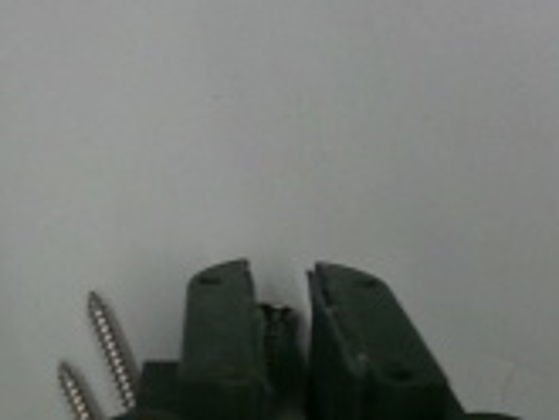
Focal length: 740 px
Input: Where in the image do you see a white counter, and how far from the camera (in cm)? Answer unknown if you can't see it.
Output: (x=520, y=79), 12.8 cm
